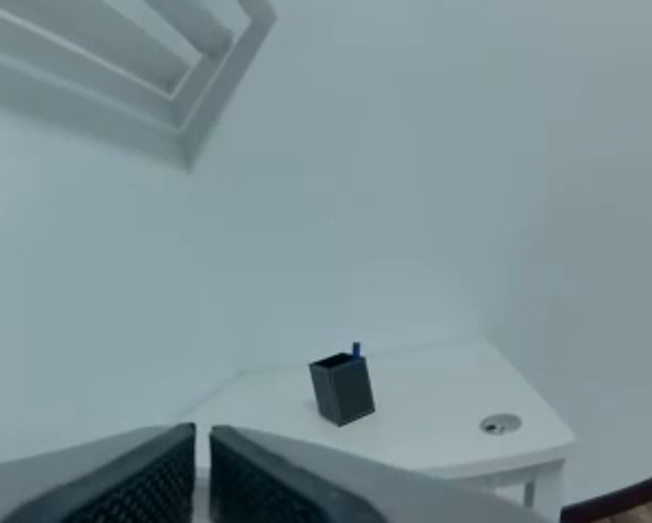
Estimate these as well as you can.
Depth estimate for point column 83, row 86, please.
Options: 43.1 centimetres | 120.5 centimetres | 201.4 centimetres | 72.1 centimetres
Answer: 72.1 centimetres
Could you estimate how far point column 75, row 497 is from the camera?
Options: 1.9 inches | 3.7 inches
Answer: 1.9 inches
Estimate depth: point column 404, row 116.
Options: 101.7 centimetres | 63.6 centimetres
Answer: 101.7 centimetres
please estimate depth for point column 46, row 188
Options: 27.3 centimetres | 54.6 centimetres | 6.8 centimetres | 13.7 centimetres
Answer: 54.6 centimetres
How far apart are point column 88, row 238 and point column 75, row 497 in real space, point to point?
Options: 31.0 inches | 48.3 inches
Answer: 31.0 inches
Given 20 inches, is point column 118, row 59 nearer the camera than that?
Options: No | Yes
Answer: No
